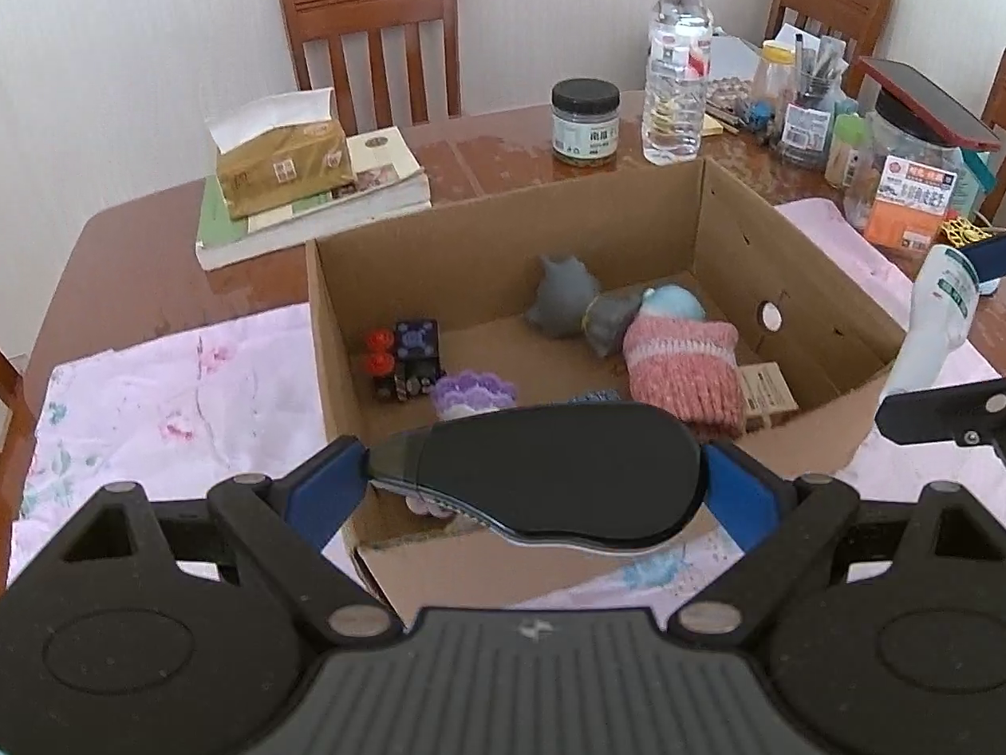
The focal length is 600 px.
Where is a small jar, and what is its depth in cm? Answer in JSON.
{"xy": [583, 108], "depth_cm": 57.0}
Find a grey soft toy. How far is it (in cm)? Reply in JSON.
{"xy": [570, 306], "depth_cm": 39.9}
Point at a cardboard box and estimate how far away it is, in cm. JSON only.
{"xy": [463, 266], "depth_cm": 39.6}
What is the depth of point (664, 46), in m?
0.535
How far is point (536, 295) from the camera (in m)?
0.417
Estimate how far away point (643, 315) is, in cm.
36.3
